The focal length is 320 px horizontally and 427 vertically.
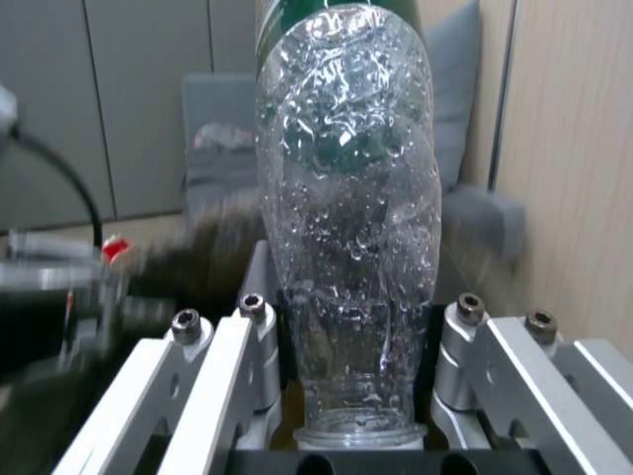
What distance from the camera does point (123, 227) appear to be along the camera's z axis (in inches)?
64.95

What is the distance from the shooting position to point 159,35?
157.6 centimetres

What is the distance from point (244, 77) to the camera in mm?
1614

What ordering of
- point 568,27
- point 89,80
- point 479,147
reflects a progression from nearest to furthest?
point 568,27
point 479,147
point 89,80

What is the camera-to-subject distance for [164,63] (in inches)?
63.40

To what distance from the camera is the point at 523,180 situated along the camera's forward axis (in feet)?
2.738

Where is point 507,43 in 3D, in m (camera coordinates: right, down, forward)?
(0.487, -0.377, 0.825)

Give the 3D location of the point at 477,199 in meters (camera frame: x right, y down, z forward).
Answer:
(0.399, -0.074, 0.804)

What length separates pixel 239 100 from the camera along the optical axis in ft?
5.284

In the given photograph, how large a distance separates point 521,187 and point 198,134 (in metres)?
1.288

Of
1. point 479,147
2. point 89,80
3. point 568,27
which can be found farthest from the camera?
point 89,80

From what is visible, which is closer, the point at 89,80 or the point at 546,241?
the point at 546,241

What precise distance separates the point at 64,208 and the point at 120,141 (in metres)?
0.368

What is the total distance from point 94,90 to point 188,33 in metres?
0.488

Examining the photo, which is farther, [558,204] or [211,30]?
[211,30]

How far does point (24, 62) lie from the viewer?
4.729 feet

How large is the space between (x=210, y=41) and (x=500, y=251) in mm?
1563

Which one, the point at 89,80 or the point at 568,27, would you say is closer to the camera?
the point at 568,27

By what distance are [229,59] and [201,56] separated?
0.142 m

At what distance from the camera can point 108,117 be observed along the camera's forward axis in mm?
1562

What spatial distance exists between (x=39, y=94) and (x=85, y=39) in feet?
0.909

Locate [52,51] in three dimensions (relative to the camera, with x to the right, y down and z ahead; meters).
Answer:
(-1.176, -0.623, 1.421)

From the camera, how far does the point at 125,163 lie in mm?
1632
